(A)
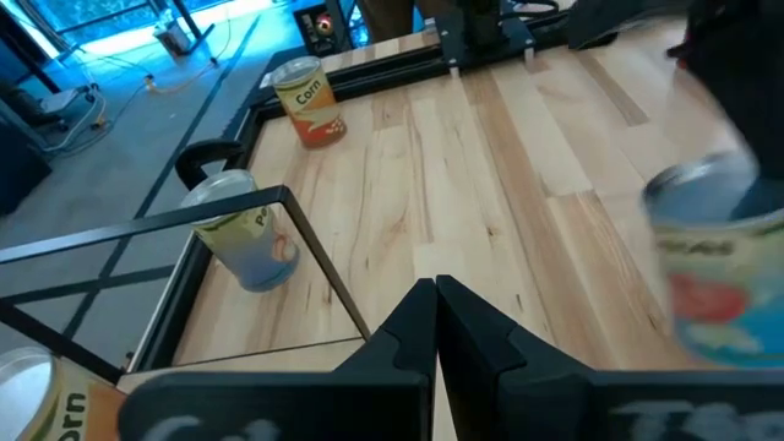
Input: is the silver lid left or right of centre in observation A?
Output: Right
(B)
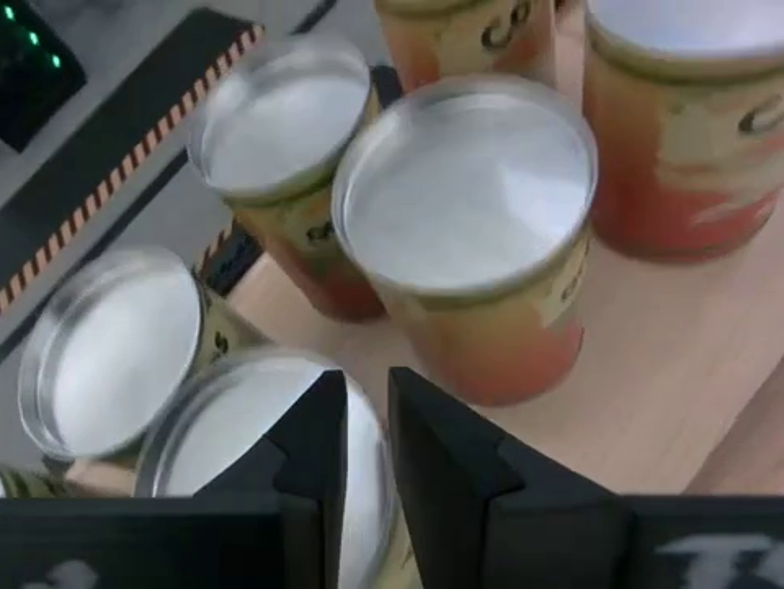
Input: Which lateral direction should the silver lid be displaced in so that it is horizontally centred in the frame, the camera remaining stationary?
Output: Right
